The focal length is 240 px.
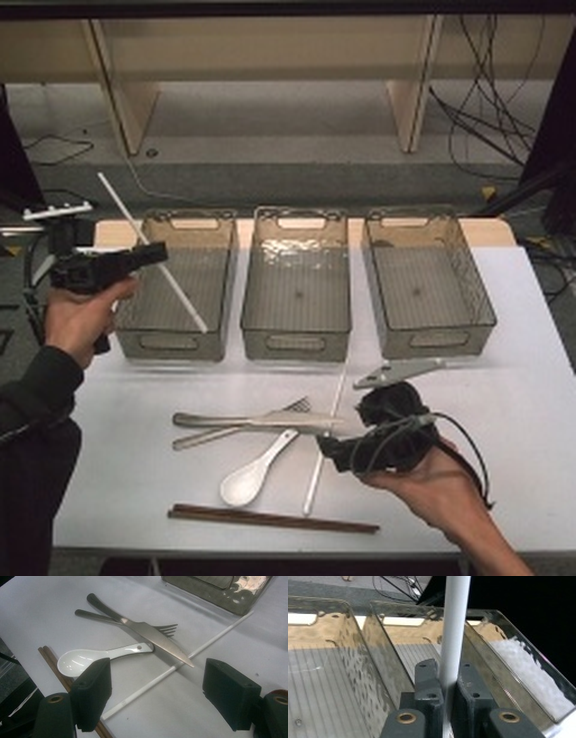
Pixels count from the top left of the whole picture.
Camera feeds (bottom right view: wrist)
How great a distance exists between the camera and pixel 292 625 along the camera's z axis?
31.2 centimetres

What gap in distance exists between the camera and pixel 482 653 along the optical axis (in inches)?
17.03

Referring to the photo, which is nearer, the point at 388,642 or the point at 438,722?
the point at 438,722

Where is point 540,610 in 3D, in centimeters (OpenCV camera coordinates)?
(43.7, -18.9, 99.9)

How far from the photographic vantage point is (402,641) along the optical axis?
0.443 m

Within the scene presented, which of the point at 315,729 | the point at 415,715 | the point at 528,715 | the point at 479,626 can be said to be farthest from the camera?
the point at 479,626

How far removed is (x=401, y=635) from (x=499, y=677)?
0.185 m

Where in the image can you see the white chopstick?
(456, 612)

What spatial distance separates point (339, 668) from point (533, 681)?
39.9 cm

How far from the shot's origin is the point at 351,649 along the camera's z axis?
0.321 metres

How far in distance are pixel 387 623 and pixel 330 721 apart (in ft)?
0.617

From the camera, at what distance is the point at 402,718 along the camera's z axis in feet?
0.239

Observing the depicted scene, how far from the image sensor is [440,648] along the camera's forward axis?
47.8 cm

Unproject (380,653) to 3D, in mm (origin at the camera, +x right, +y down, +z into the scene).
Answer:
(-71, -4, 332)

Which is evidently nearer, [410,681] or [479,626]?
[410,681]

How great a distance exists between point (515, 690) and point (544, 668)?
0.155m

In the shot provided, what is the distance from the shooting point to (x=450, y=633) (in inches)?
3.29

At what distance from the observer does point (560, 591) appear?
0.930 metres
